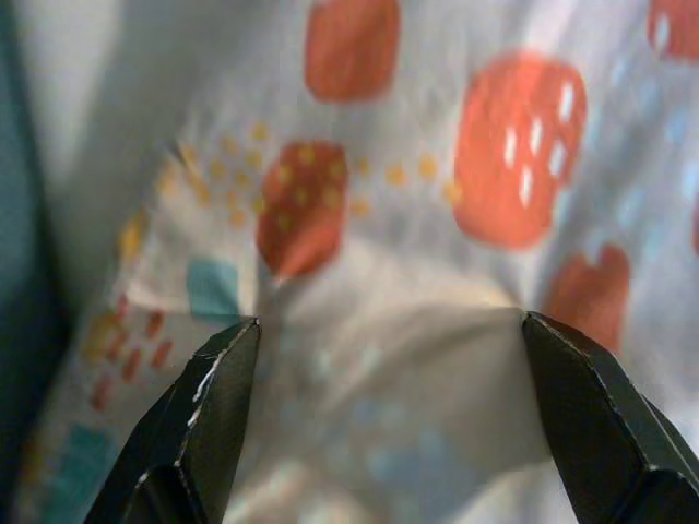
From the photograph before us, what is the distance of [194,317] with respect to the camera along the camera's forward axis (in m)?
0.112

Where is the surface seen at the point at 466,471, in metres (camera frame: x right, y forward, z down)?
(0.027, 0.105, 0.050)

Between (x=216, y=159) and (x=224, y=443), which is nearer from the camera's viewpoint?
(x=224, y=443)

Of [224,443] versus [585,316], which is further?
[585,316]

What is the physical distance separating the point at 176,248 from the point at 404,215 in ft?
0.204

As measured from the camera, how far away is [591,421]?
0.079 meters

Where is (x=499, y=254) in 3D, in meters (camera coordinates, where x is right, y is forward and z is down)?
(0.036, 0.109, -0.001)

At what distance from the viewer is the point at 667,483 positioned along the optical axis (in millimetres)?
65

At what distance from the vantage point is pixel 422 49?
9.9 cm

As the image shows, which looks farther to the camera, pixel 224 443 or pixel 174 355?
pixel 174 355

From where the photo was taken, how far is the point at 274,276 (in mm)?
111

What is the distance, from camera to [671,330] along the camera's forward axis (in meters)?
0.100

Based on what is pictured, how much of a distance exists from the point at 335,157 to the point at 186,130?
44 millimetres

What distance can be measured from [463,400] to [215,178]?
85 mm

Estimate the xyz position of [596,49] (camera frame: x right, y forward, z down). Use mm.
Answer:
(56, 100, -48)

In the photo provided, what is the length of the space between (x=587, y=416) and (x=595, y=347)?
0.044 feet

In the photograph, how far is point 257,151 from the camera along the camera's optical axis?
115mm

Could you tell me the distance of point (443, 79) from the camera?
99mm

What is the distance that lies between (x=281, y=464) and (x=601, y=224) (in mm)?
95

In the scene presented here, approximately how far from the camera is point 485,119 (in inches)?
3.97

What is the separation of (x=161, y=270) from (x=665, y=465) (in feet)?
0.376
